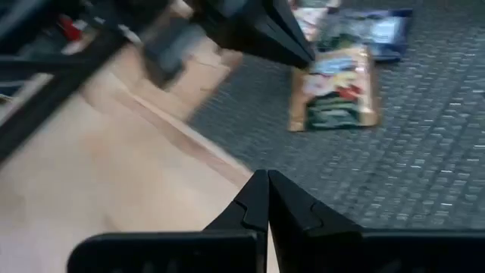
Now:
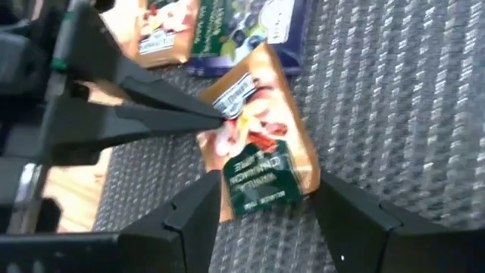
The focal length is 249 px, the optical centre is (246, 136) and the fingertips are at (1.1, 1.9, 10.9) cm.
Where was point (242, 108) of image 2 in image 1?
[337, 72]
